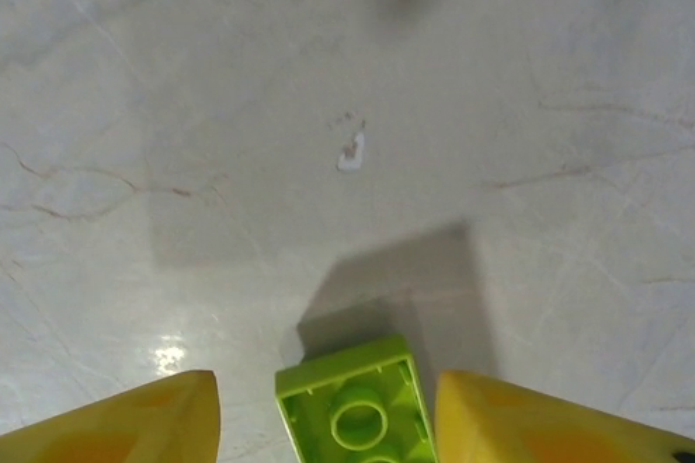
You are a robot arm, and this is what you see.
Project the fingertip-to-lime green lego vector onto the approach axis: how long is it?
1.0 inches.
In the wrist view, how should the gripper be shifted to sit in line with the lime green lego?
Right by 0.3 inches, down by 1.2 inches.
